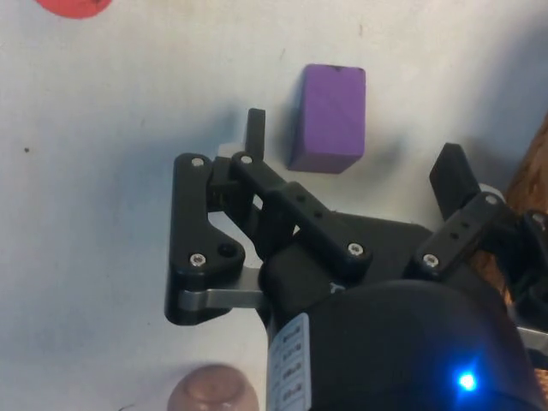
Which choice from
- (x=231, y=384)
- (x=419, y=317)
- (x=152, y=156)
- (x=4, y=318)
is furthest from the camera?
(x=231, y=384)

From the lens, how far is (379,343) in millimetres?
107

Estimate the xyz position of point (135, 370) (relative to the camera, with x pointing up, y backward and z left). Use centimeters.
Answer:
(-10.9, -36.8, 9.8)

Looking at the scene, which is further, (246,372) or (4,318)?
(246,372)

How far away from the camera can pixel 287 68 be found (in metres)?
0.24

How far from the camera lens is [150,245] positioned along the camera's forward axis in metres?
0.30

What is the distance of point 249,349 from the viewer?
366 millimetres

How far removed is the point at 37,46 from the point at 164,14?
0.06m

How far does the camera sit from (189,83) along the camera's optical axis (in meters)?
0.24

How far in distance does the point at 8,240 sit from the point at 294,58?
184 millimetres

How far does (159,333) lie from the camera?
34.7 centimetres

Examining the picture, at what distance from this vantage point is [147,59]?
23.6cm

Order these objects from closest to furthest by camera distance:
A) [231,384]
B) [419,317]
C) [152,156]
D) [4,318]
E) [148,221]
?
[419,317], [152,156], [148,221], [4,318], [231,384]

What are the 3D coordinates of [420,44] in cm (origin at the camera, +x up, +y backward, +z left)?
(7.9, -24.3, -6.7)

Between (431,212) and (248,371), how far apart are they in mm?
177

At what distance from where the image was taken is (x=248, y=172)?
175 millimetres

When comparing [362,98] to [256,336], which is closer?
[362,98]

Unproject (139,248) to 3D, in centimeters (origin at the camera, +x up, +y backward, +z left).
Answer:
(-2.0, -30.1, 7.9)

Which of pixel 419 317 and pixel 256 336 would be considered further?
pixel 256 336

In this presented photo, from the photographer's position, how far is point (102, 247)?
298 millimetres

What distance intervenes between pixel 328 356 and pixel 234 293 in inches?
1.75

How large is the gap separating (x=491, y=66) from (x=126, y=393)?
32.1cm

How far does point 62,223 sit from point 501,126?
23.9 cm
